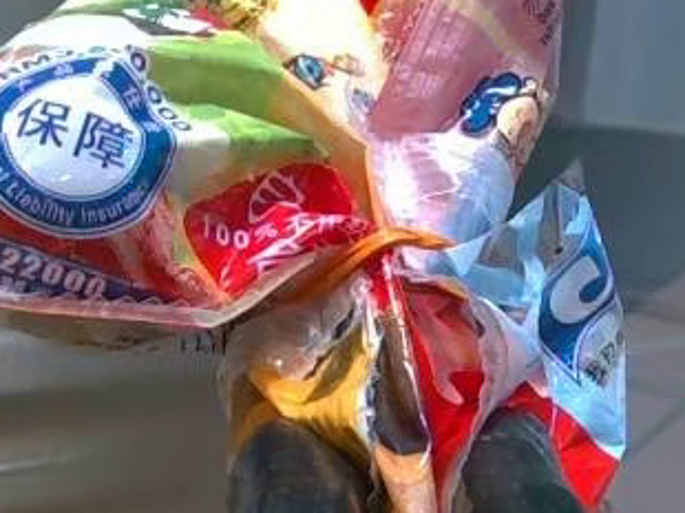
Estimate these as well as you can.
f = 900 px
Is the snack bag at (160, 166) at less than 200 millimeters from the camera? Answer: yes
Let me check the distance from the spot at pixel (317, 469) to the spot at pixel (127, 315). No need to be exact. Tell me briefly. Answer: Roughly 25 millimeters.
Check which of the spot at pixel (509, 323) and the spot at pixel (317, 469) is farther from the camera. Tell me briefly. Answer: The spot at pixel (509, 323) is deeper.
Compare the spot at pixel (283, 469) with the spot at pixel (374, 162): which one is closer to the camera? Tell me briefly. Answer: The spot at pixel (283, 469) is nearer the lens.
What is the distance between the camera and the spot at pixel (127, 315)? No need to be exact. Tell me briefly. Answer: 87 millimeters or so.
Depth reading at the spot at pixel (531, 425)? No need to be exact. Tell me briefly. Answer: It's 92 millimeters away.
